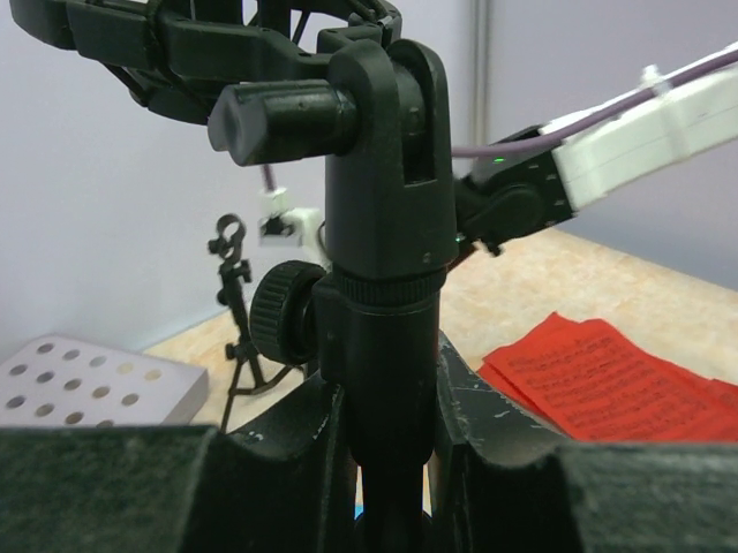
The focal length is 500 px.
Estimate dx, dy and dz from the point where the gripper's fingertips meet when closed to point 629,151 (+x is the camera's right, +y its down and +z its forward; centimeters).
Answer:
(17.3, -10.6, 18.7)

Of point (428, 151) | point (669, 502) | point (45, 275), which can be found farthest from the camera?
point (45, 275)

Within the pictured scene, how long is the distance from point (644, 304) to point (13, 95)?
0.894 m

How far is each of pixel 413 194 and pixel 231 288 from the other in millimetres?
515

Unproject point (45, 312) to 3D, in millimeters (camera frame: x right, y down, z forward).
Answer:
(-446, 50, 706)

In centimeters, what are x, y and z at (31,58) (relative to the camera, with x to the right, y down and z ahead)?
(-39.4, -25.6, 59.7)

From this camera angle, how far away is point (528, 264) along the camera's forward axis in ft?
2.874

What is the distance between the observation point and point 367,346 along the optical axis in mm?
95

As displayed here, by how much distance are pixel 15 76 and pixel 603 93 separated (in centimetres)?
87.6

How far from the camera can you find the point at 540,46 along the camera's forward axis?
922mm

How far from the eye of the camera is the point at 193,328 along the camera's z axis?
0.808 meters

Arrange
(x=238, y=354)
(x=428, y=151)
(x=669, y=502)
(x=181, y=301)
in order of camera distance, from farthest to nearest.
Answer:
(x=181, y=301) → (x=238, y=354) → (x=428, y=151) → (x=669, y=502)

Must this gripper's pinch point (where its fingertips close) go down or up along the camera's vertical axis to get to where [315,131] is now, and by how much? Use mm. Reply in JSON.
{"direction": "up", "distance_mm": 41}

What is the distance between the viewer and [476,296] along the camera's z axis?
0.808m

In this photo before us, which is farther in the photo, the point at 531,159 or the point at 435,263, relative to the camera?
the point at 531,159

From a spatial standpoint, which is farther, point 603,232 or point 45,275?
point 603,232

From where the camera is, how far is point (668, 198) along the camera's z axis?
2.773ft

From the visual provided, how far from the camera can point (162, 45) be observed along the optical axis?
101mm

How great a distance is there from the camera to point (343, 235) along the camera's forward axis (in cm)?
8.8

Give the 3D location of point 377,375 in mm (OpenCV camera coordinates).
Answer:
(2, 19, 97)

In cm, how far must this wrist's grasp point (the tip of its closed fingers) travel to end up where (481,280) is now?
72.2

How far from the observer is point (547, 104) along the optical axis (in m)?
0.959

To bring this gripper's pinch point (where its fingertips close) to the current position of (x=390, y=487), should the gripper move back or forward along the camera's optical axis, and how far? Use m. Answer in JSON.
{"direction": "back", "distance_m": 0.044}

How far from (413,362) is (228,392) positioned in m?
0.605

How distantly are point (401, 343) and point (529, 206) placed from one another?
283 millimetres

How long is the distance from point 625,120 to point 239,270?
408 millimetres
